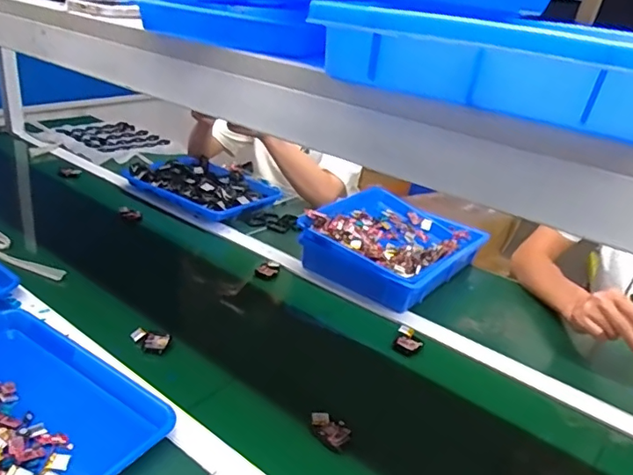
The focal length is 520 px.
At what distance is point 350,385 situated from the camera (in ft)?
4.140

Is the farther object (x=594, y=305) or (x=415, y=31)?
(x=594, y=305)

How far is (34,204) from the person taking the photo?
1418 millimetres

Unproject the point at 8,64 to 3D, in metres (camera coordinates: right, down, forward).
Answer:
(-0.781, -0.436, 1.279)

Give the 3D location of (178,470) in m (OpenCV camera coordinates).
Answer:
(-0.147, 0.247, 0.518)

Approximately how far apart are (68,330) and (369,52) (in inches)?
23.67

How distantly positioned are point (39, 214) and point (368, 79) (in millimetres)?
1370

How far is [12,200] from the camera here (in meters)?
1.383

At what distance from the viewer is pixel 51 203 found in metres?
1.386

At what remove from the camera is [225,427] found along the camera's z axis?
719 millimetres

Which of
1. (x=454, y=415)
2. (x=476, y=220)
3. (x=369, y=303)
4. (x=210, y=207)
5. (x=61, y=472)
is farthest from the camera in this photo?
(x=476, y=220)

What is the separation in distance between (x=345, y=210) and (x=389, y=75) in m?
0.724

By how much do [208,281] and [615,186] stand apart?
3.852 feet

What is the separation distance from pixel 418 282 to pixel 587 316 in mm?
248

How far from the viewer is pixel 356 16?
1.052 ft

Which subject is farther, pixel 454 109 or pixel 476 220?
pixel 476 220

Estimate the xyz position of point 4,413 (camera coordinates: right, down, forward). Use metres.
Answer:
(-0.352, 0.199, 0.536)

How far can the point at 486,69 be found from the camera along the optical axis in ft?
0.997

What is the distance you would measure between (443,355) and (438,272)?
6.55 inches

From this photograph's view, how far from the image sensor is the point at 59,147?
4.393 feet

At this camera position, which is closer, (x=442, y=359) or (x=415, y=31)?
(x=415, y=31)

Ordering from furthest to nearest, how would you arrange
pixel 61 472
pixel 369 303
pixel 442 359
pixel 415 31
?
pixel 369 303
pixel 442 359
pixel 61 472
pixel 415 31

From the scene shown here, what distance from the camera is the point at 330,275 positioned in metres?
0.947
